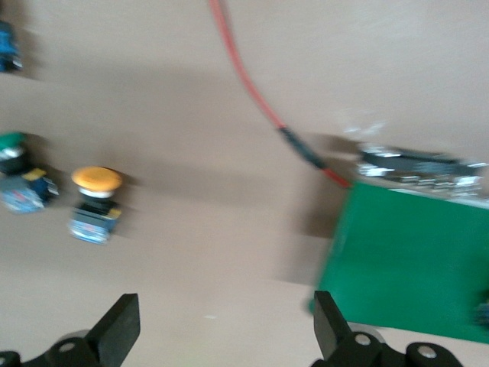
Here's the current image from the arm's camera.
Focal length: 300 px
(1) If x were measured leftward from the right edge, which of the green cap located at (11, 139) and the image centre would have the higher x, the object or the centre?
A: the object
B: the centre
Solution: A
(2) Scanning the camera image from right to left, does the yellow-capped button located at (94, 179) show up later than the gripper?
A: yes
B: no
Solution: A
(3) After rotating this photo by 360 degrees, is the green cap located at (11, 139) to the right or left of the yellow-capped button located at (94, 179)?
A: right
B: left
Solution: B
